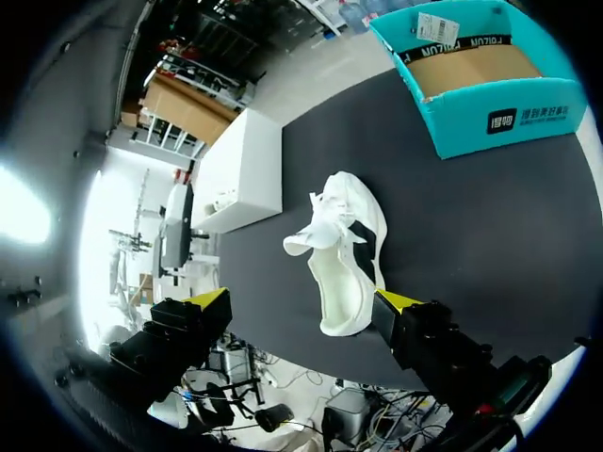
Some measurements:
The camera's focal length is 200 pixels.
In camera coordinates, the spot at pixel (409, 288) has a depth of 28.8 centimetres.
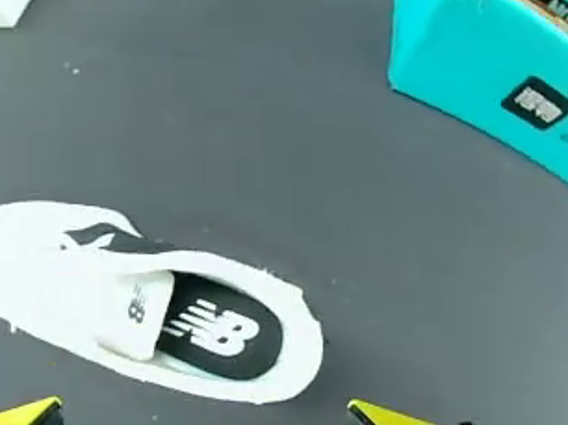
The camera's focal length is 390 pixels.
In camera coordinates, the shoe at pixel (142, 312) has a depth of 20.9 centimetres.
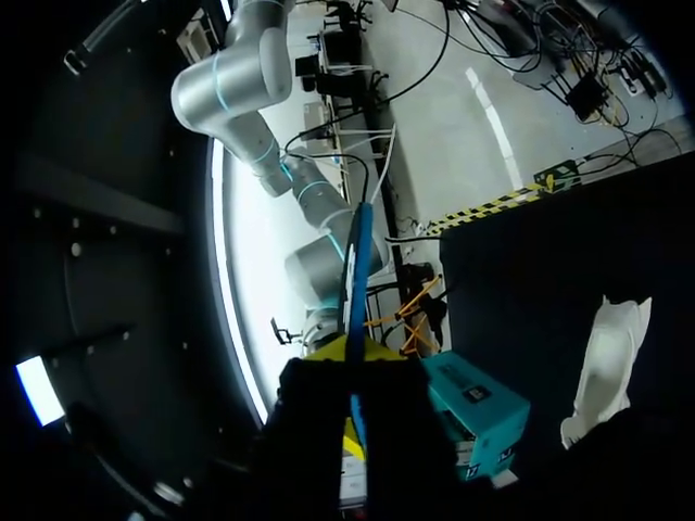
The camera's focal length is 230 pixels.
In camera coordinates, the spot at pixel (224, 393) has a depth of 251.5 centimetres.
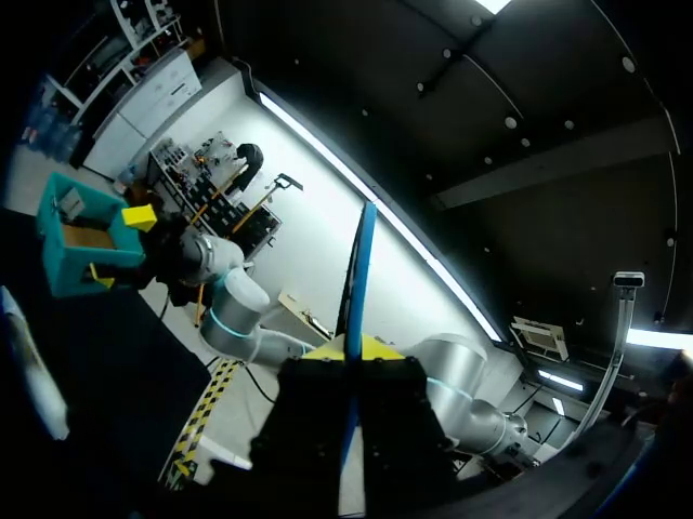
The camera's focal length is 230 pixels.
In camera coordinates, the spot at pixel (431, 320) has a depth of 351.2 centimetres.
